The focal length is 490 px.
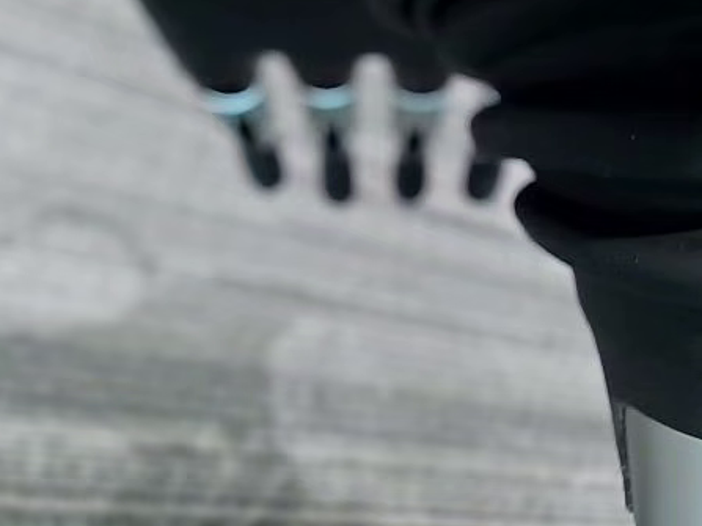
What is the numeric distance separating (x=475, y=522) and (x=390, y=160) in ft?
0.799

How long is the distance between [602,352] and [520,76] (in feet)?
0.176

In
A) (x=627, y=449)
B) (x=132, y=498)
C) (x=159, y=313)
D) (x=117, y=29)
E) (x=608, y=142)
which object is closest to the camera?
(x=608, y=142)

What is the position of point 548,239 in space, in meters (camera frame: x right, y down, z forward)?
(0.033, -0.004, 0.079)

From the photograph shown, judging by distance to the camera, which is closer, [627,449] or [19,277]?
[627,449]

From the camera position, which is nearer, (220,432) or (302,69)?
(302,69)

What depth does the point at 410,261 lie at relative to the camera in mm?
328

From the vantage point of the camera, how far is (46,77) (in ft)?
1.027

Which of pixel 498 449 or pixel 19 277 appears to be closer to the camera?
pixel 19 277

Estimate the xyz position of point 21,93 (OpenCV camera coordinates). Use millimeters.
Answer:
(-185, -96, 303)

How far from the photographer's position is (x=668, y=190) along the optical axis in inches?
2.40

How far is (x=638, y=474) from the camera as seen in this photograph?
0.095m

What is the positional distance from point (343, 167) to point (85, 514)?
18.1 cm

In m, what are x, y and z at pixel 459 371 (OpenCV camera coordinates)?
(0.067, 0.067, 0.297)

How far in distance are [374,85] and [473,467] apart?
285mm

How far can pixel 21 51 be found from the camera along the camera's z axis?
316mm

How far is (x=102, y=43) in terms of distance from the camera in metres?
0.337

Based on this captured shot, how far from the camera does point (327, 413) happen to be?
262 mm

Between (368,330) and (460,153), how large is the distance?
0.176 metres

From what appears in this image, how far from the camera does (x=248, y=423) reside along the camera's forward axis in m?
0.249

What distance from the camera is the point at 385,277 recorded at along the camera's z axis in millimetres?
316

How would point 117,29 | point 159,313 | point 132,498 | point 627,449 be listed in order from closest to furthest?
1. point 627,449
2. point 132,498
3. point 159,313
4. point 117,29

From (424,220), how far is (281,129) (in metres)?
0.117
